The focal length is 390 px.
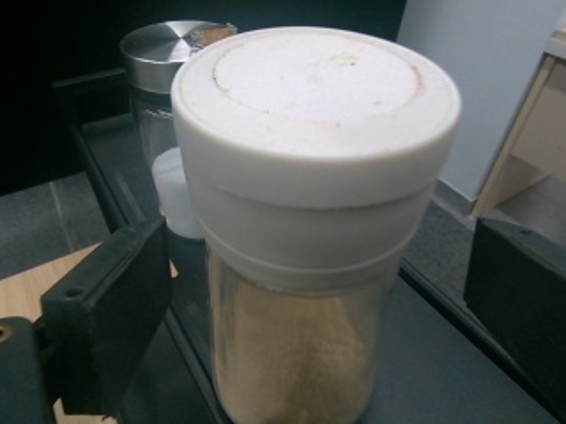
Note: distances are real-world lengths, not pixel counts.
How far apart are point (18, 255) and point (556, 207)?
235.4 centimetres

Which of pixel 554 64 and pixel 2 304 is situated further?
pixel 554 64

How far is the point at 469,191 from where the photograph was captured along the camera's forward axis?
6.192 feet

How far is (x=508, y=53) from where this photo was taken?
1510 mm

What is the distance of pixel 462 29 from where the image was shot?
160.6 centimetres

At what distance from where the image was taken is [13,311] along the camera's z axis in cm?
48.8

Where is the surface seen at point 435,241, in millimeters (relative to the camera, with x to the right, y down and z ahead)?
(677, 129, 1695)

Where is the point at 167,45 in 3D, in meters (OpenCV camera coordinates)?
(-0.058, -0.083, 0.191)

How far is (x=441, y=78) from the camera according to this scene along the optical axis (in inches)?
3.81

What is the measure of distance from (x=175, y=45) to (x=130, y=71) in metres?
0.026

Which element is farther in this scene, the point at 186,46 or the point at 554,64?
the point at 554,64

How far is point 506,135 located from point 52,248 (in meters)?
1.925

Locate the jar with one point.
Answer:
(312, 133)

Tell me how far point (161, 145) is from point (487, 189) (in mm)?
1929

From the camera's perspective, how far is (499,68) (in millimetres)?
1554

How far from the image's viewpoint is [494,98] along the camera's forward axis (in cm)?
161.7

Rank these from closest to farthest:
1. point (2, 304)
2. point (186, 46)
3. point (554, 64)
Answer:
1. point (186, 46)
2. point (2, 304)
3. point (554, 64)

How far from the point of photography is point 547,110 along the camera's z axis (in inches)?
61.76
